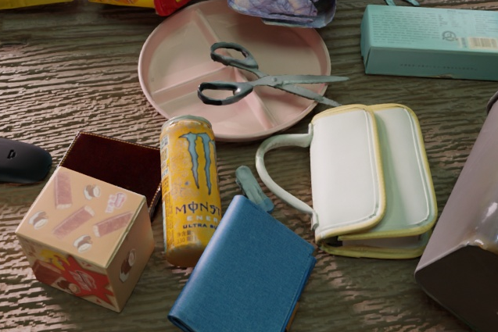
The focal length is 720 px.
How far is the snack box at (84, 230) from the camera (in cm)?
67.1
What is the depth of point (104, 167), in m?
0.756
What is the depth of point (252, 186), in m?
0.738
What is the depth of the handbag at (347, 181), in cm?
74.2
